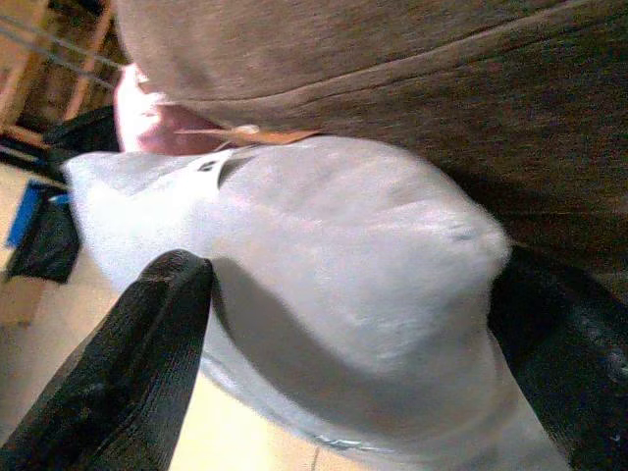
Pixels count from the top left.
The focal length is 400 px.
Operator: Compute the depth of the point at (170, 396) in camera coordinates.
(a) 115 millimetres (b) 75 millimetres
Robot: b
Operator: What's the distance between the point at (464, 371) and the point at (335, 418)?
(a) 17 millimetres (b) 32 millimetres (c) 60 millimetres
Robot: b
Operator: How far is the point at (345, 36) from the point at (293, 237)?
(a) 52 millimetres (b) 24 millimetres
Robot: a
Operator: Depth reading at the point at (345, 36)?
(a) 380 millimetres (b) 193 millimetres (c) 98 millimetres (d) 50 millimetres
Robot: c
Operator: Depth to the point at (293, 237), please.
(a) 88 millimetres (b) 177 millimetres
Robot: a
